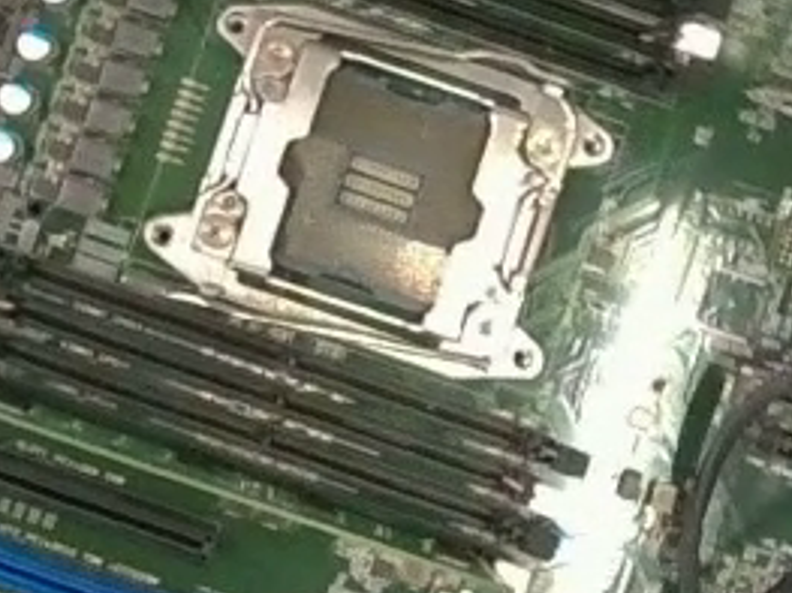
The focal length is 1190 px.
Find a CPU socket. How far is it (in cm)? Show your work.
Location: (371, 209)
Edges: (220, 134), (544, 241)
Size in the image = √((544 − 220)² + (241 − 134)²) = 341 px
True size ≈ 8.5 cm
Depth = focal length × true size ÷ size in the image = 1190 × 8.5 ÷ 341 = 29.7 cm
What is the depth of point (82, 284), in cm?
29.4
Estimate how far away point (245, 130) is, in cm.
29.7
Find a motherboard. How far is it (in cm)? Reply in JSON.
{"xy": [317, 188], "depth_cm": 29.7}
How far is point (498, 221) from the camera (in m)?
0.29
